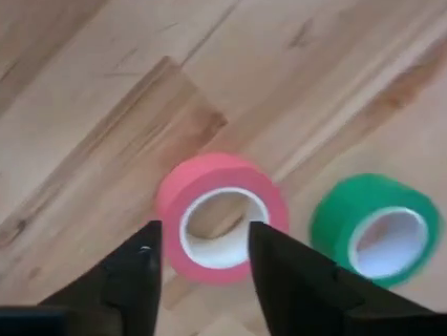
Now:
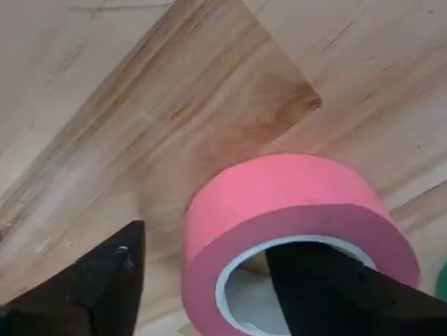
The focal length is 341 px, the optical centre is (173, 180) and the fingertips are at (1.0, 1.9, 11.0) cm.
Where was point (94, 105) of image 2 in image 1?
[100, 128]
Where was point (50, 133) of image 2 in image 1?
[73, 145]
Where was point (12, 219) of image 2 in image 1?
[36, 210]
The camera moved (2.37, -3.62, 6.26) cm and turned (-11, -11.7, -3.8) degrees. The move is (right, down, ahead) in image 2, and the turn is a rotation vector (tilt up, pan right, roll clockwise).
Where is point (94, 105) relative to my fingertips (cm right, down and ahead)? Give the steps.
Match in image 1: (100, 128)
Lens distortion: small
With the camera's turn undone = (100, 128) rotated by (11, 11.7, 3.8) degrees = (175, 57)
Shift in x = 175 − 94 = 81 px
Pixels from centre = 175 − 173 = 2 px
Depth = (focal length × move right − pixels from centre × move ahead) / shift = (341 × 2.37 − 2 × 6.26) / 81 = (808.17 − 12.52) / 81 = 795.65 / 81 = 9.8 cm
Right of the camera = (x − centre x) × depth / focal length = (94 − 173) × 9.8 / 341 = -2.3 cm
Down from the camera = (y − centre y) × depth / focal length = (105 − 180) × 9.8 / 341 = -2.2 cm
From the fingertips = (right, down, depth) − fingertips = (-2.3, -2.2, 9.8) − (1.0, 1.9, 11.0) = (-3.3, -4.1, -1.2) cm
Would closing now pinch that exact spot? no
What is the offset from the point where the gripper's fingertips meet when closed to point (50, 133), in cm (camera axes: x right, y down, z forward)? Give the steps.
Match in image 1: (73, 145)
Lens distortion: small
With the camera's turn undone = (73, 145) rotated by (11, 11.7, 3.8) degrees = (148, 75)
Shift in x = 148 − 50 = 98 px
Pixels from centre = 148 − 173 = -25 px
Depth = (focal length × move right − pixels from centre × move ahead) / shift = (341 × 2.37 − (-25) × 6.26) / 98 = (808.17 − (-156.5)) / 98 = 964.67 / 98 = 9.8 cm
Right of the camera = (x − centre x) × depth / focal length = (50 − 173) × 9.8 / 341 = -3.5 cm
Down from the camera = (y − centre y) × depth / focal length = (133 − 180) × 9.8 / 341 = -1.4 cm
From the fingertips = (right, down, depth) − fingertips = (-3.5, -1.4, 9.8) − (1.0, 1.9, 11.0) = (-4.5, -3.3, -1.2) cm
Would closing now pinch that exact spot? no
